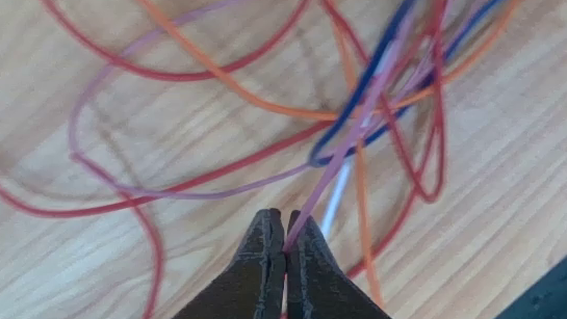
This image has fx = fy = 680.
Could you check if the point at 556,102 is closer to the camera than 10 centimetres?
no
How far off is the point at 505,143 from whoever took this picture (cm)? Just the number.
18.9
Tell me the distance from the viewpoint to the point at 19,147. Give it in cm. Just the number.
17.8
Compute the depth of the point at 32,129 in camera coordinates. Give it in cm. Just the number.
17.8
